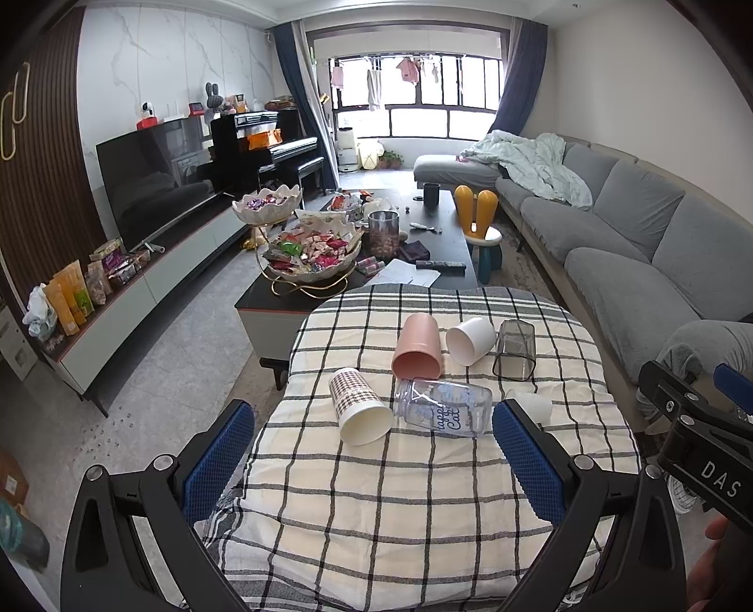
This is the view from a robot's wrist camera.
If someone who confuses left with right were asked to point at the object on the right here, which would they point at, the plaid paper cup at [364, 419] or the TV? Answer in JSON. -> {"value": "the TV"}
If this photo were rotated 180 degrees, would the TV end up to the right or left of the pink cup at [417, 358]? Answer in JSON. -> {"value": "right"}
